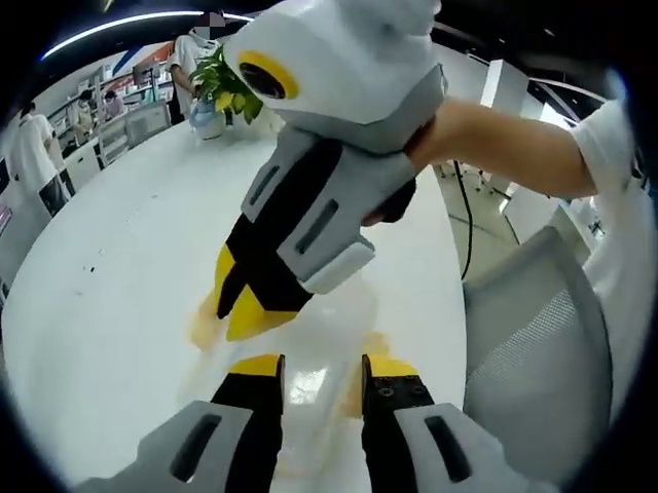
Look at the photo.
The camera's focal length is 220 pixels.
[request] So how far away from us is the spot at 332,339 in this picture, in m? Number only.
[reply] 0.219
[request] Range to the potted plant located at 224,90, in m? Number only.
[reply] 0.402
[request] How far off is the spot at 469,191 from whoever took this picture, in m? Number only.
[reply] 2.350
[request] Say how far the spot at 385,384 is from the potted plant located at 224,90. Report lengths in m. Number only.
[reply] 0.650
